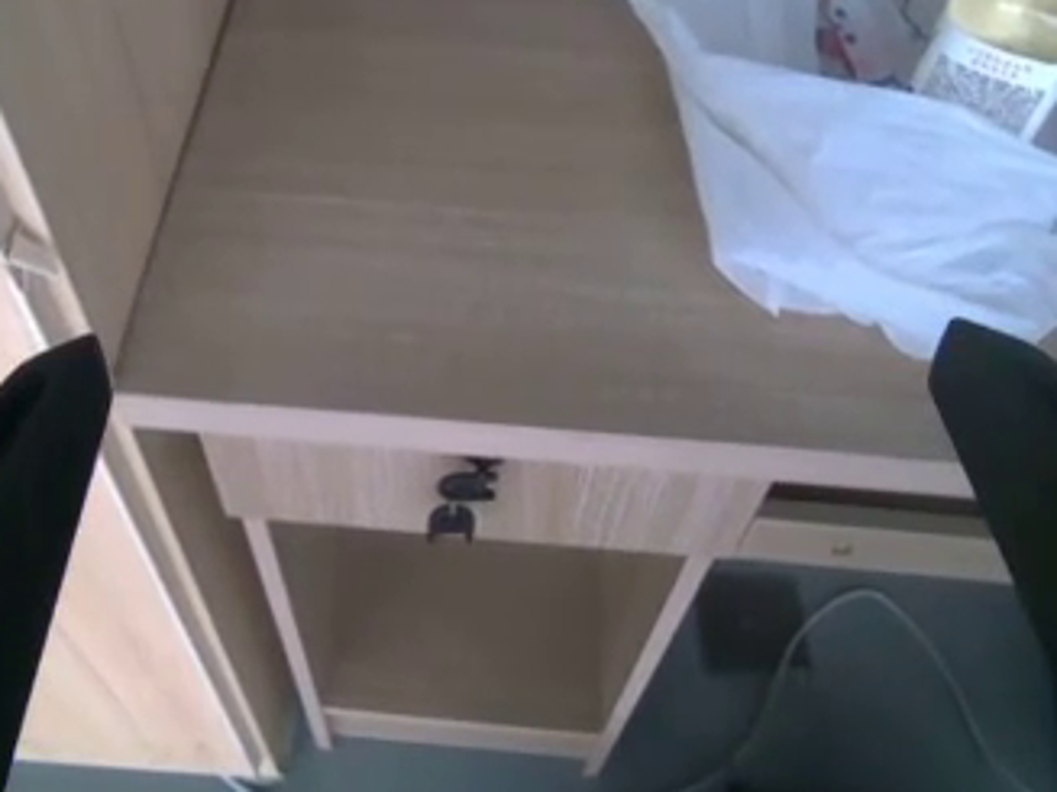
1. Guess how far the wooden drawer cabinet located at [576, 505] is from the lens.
56.8 centimeters
